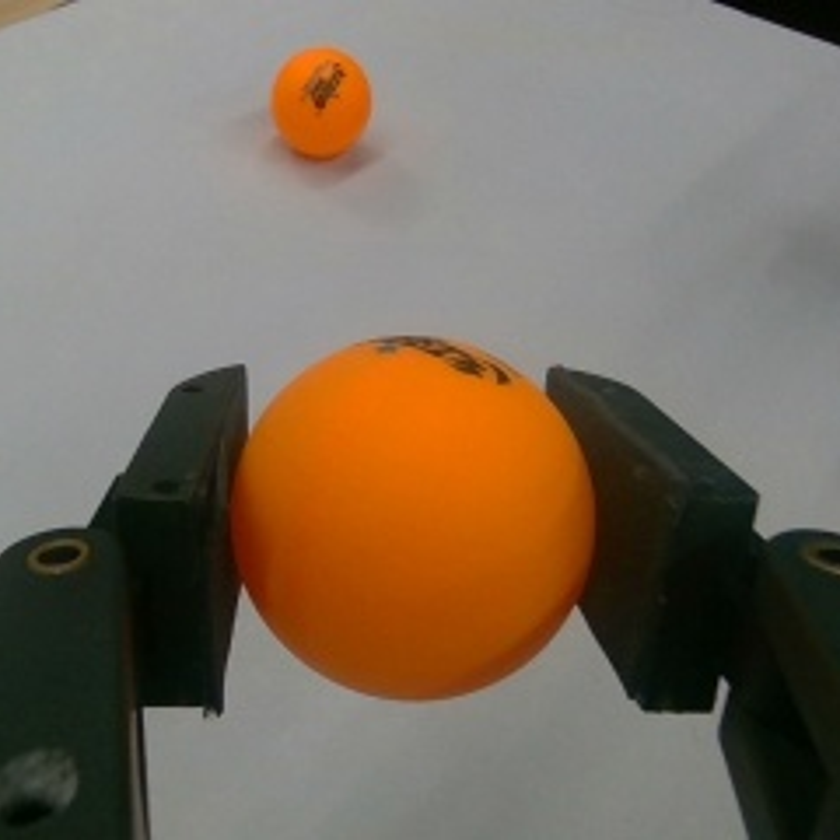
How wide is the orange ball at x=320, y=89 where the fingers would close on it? Around 3.8 cm, I'd say.
